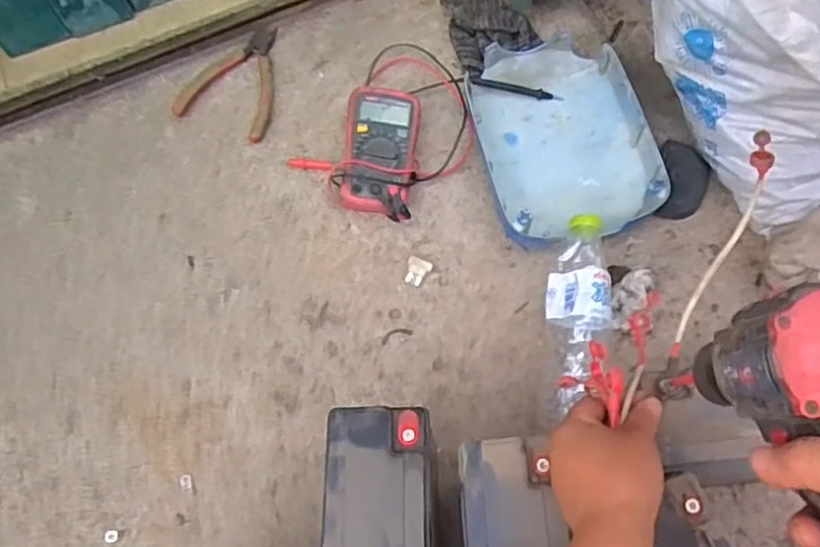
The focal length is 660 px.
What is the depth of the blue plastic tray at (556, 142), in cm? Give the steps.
Edges: (550, 41), (608, 235)
Physical span across the line of sight ≈ 22.3 cm
Span in pixels = √((608 - 550)² + (235 - 41)²) = 202 px
Depth = focal length × physical span / span in pixels = 660 × 22.3 / 202 = 72.9 cm
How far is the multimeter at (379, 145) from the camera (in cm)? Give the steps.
Edges: (388, 88), (373, 213)
Physical span across the line of sight ≈ 13.6 cm
Span in pixels = √((388 - 373)² + (213 - 88)²) = 126 px
Depth = focal length × physical span / span in pixels = 660 × 13.6 / 126 = 71.2 cm
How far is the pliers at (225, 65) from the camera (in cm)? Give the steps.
Edges: (259, 28), (258, 142)
Physical span across the line of sight ≈ 13.1 cm
Span in pixels = √((259 - 258)² + (142 - 28)²) = 114 px
Depth = focal length × physical span / span in pixels = 660 × 13.1 / 114 = 75.8 cm
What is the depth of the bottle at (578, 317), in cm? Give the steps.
Edges: (574, 215), (581, 397)
Physical span across the line of sight ≈ 18.0 cm
Span in pixels = √((581 - 574)² + (397 - 215)²) = 182 px
Depth = focal length × physical span / span in pixels = 660 × 18.0 / 182 = 65.3 cm
